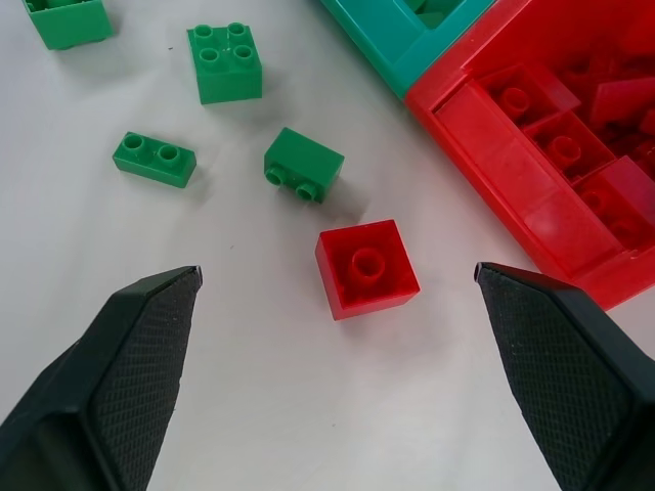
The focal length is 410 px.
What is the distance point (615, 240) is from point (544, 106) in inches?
2.87

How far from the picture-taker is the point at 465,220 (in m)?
0.196

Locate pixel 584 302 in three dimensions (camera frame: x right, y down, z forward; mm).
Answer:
(48, 10, 72)

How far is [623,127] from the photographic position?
199 mm

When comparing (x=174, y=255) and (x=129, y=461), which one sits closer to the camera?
(x=129, y=461)

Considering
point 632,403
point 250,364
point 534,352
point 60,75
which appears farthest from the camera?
point 60,75

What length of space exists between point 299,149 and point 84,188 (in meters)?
0.101

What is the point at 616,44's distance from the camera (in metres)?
0.203

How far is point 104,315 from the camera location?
0.069m

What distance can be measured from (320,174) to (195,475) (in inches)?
4.99

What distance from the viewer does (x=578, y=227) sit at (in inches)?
6.42

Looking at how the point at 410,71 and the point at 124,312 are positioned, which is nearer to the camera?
the point at 124,312

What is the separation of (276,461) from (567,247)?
143 millimetres

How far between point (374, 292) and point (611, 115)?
153 mm

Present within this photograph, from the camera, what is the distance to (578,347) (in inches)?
2.57

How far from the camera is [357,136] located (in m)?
0.213

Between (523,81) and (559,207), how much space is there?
0.066m

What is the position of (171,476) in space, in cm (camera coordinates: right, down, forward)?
(-5.2, 8.1, 14.0)

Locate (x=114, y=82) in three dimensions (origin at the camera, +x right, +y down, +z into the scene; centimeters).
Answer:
(-10.9, -8.6, 21.2)

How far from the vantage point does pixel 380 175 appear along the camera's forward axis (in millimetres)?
204

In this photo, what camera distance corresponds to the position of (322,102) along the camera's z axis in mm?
221

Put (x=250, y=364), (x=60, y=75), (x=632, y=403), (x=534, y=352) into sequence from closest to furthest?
1. (x=632, y=403)
2. (x=534, y=352)
3. (x=250, y=364)
4. (x=60, y=75)

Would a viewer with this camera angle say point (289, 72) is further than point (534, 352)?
Yes
